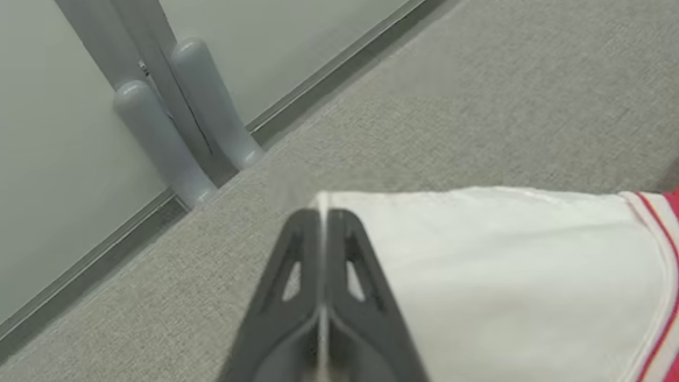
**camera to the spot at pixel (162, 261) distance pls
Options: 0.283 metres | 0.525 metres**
0.283 metres

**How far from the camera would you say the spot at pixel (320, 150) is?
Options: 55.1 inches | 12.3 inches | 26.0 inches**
12.3 inches

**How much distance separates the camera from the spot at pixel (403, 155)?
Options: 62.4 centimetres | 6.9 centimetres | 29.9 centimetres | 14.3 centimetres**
29.9 centimetres

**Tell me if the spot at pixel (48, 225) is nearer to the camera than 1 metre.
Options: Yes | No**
Yes

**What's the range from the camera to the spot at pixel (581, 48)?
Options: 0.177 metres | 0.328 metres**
0.328 metres

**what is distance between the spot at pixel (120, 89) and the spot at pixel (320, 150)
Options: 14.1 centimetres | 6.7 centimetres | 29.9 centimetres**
29.9 centimetres

